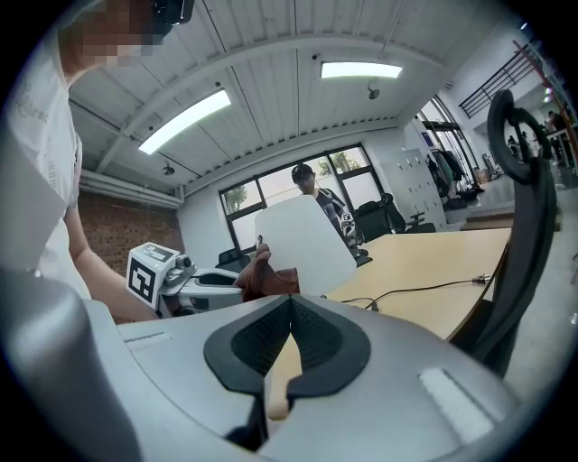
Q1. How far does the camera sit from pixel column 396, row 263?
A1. About 54.0 centimeters

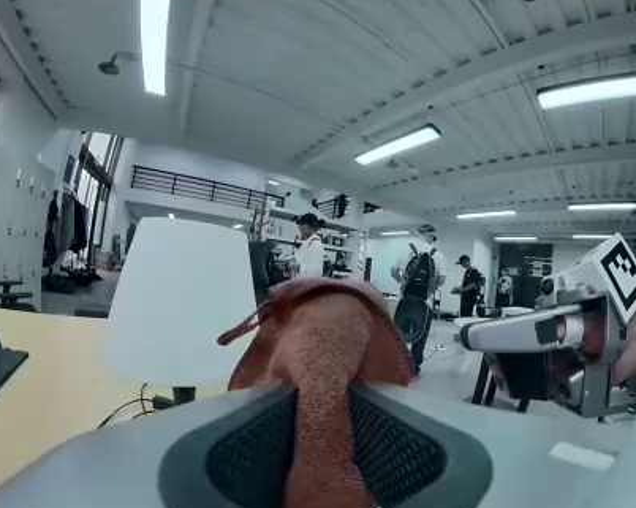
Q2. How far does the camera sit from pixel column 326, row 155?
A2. About 335.9 centimeters

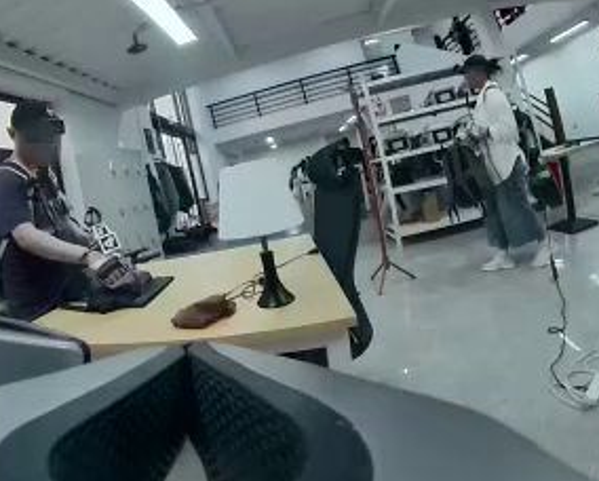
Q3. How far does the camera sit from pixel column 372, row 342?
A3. About 197.0 centimeters

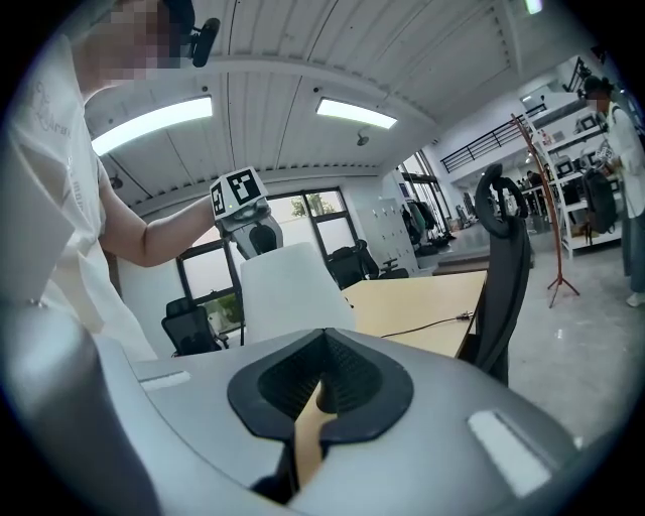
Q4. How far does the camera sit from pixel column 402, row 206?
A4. About 356.5 centimeters

